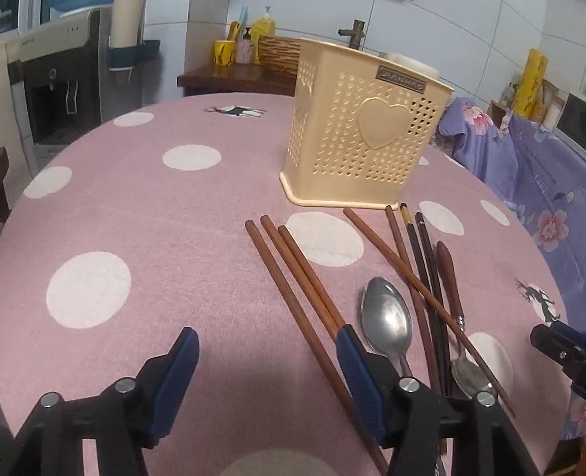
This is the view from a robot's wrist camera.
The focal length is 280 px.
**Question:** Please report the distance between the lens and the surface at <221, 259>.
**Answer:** The surface at <221, 259> sits about 20.2 cm away.

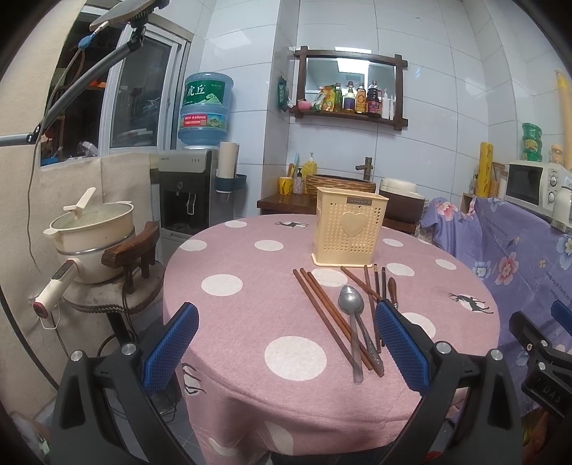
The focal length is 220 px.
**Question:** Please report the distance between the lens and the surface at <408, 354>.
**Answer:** The surface at <408, 354> sits about 6.8 cm away.

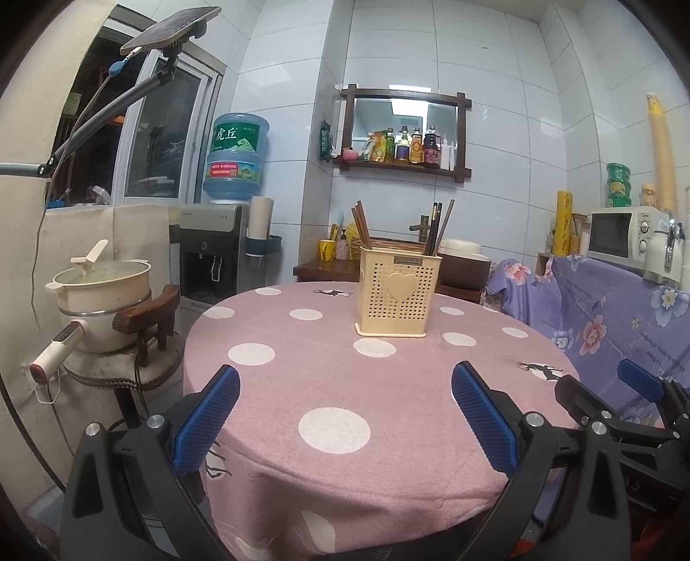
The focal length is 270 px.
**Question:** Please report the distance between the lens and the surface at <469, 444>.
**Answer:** The surface at <469, 444> sits about 21.3 cm away.

